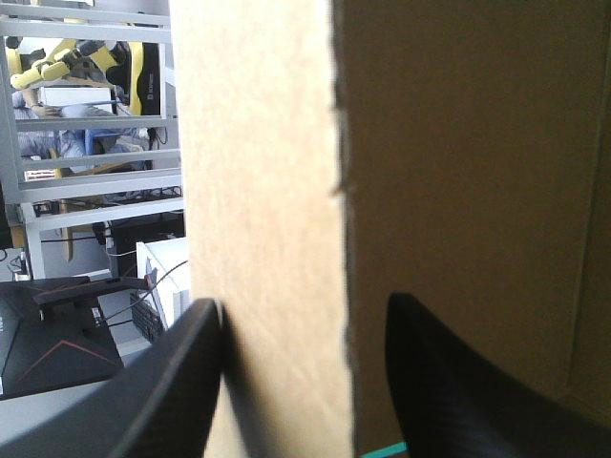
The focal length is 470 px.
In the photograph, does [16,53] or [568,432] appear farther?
[16,53]

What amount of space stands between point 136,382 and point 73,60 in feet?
11.594

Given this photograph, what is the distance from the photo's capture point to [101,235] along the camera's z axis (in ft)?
7.266

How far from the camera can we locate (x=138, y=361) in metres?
0.086

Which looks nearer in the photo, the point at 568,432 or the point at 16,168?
the point at 568,432

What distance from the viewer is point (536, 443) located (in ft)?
0.196

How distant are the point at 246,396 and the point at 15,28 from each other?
5.554ft

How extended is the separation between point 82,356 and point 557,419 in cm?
159.9

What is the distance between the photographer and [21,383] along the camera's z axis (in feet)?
4.243

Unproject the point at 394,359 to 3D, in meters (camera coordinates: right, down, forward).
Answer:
(0.021, 0.036, 0.109)

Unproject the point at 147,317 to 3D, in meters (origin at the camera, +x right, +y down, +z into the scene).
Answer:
(-0.606, 0.443, 1.869)

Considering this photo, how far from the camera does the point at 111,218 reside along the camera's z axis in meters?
2.066

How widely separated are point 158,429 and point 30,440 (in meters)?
0.017

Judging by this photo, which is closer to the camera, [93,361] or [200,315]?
[200,315]

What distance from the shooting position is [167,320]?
1.669 meters

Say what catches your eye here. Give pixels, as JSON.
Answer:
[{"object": "upright board", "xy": [267, 191]}]

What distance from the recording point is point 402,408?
0.106 meters

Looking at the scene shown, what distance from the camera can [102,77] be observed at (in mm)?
3287
